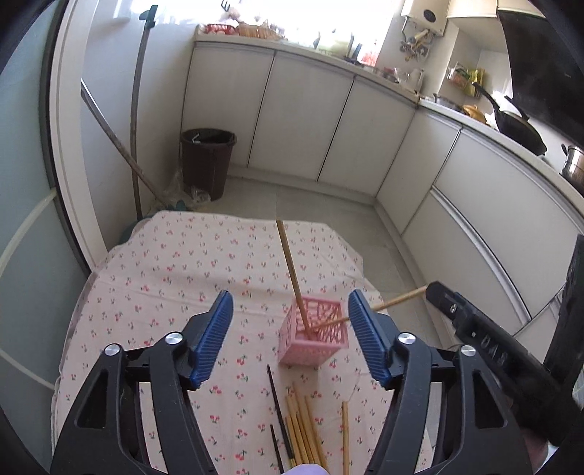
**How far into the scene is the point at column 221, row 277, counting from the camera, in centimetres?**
39.9 centimetres

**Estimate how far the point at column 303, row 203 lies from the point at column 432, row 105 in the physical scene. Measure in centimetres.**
88.6 centimetres

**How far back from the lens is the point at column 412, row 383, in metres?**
0.054 metres

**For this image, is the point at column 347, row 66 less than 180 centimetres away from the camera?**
yes

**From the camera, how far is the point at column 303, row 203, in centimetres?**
121.5 centimetres

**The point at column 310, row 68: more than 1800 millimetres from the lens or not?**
no

